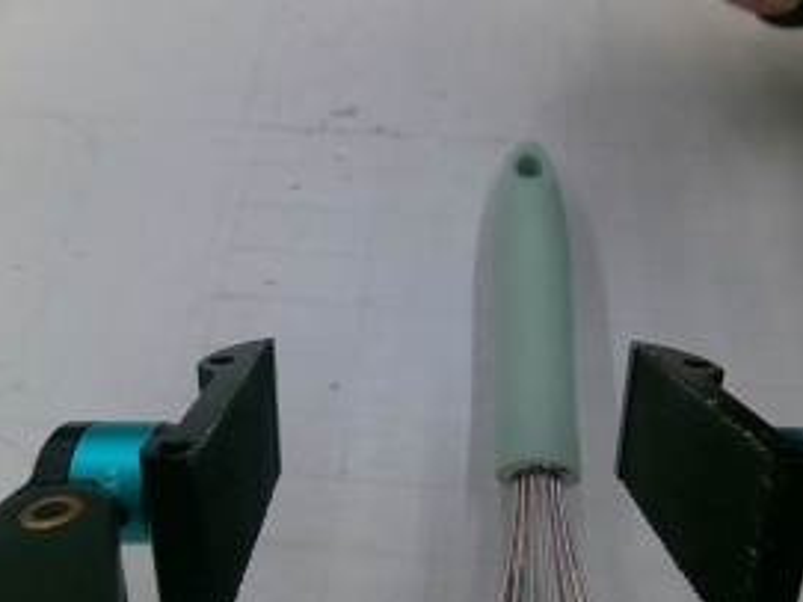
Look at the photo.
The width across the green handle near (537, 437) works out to 0.02 metres.
